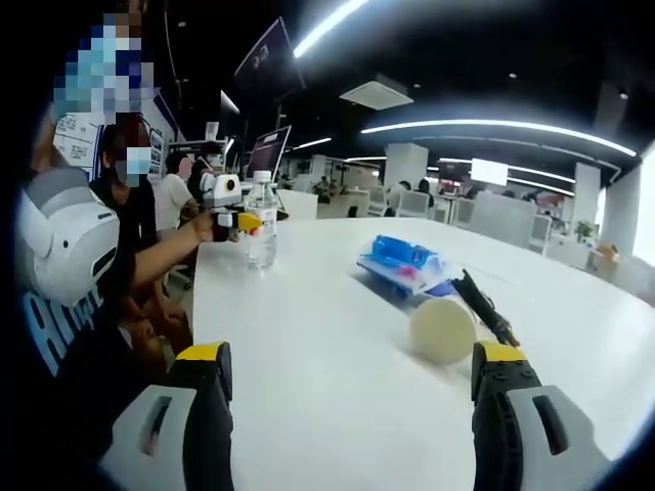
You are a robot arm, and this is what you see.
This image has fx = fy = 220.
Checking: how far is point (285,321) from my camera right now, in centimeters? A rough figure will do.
25 centimeters.
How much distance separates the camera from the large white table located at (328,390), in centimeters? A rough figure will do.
16 centimeters.
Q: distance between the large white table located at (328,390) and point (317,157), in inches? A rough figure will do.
216 inches.
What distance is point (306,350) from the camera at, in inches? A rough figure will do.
8 inches.
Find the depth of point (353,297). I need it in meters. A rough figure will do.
0.33 meters.
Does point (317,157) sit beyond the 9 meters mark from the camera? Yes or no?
No.
